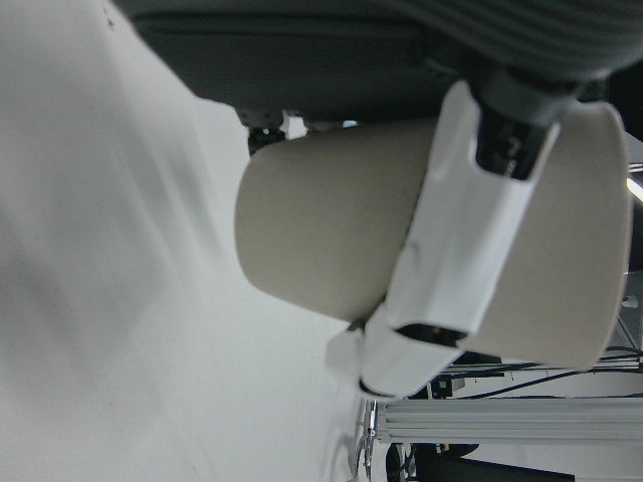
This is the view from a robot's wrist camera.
**Where along the depth axis is point (100, 209), counting from the camera? A rough figure will do. Tell me briefly.**
Somewhere near 22cm.

**how far away is point (227, 314) from the camera in this shot
A rough figure will do. Answer in a sentence.**
It's about 32cm away.

**For this image, is the camera closer to point (47, 465) or not, when compared with point (507, 237)? Reply YES or NO.**
NO

**Less than 40cm between the lens and point (77, 403)? Reply YES or NO.**
YES

